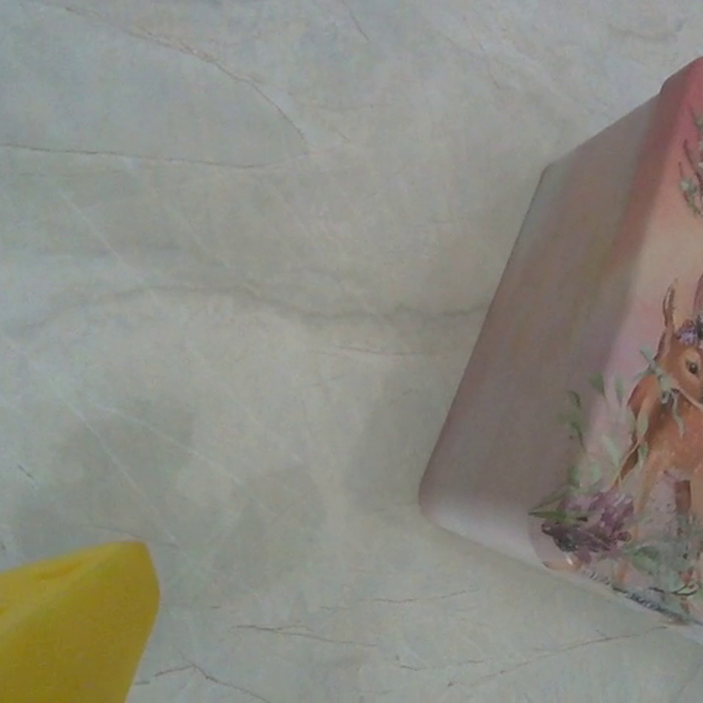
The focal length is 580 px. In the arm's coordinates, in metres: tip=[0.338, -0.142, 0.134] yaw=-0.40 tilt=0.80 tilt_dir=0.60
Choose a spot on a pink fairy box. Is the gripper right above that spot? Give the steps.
Pink fairy box: pixel (689, 384)
Going straight down, the gripper lands at: (274, 517)
Gap right in the image ≈ 0.095 m
Gap up in the image ≈ 0.040 m
Image right, in the arm's axes = (cos(yaw), sin(yaw)) = (cos(-0.40), sin(-0.40)) = (0.921, -0.389)
Image up, in the arm's axes = (-sin(yaw), cos(yaw)) = (0.389, 0.921)
Move = gap right × image right + gap up × image up = 0.095 × (0.921, -0.389) + 0.040 × (0.389, 0.921) = (0.103, 0.000) m
Goal = tip + move = (0.338, -0.142) + (0.103, 0.000) = (0.441, -0.142) m
Distance to move = √(0.103² + 0.000²) = 0.103 m
Lined up (within 0.02 m)? 0.103 ≥ 0.02, so no
